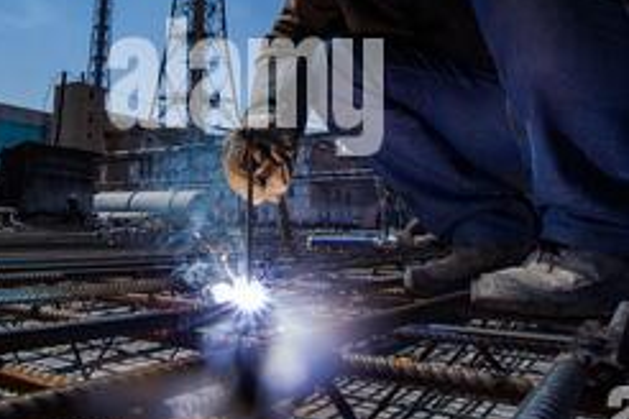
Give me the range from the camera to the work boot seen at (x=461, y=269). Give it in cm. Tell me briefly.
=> The work boot seen at (x=461, y=269) has a depth from the camera of 136.0cm.
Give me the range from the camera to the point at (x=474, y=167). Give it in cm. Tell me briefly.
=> The point at (x=474, y=167) has a depth from the camera of 151.6cm.
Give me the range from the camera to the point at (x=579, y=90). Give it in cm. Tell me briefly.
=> The point at (x=579, y=90) has a depth from the camera of 96.8cm.
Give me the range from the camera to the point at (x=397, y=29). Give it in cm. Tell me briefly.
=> The point at (x=397, y=29) has a depth from the camera of 150.3cm.
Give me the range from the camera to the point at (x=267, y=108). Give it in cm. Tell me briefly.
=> The point at (x=267, y=108) has a depth from the camera of 148.4cm.
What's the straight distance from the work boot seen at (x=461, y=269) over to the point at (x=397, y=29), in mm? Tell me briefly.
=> The work boot seen at (x=461, y=269) and the point at (x=397, y=29) are 485mm apart.
